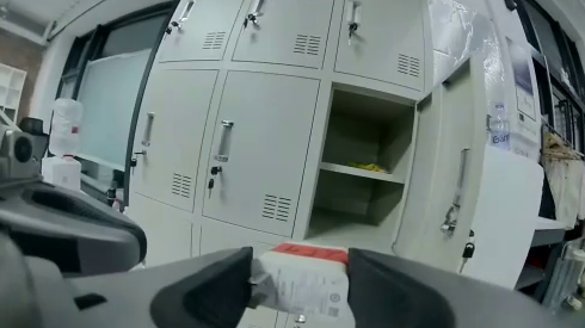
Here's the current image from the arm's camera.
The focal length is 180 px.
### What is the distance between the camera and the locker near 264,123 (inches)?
18.0in.

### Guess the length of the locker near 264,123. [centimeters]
41.6cm.

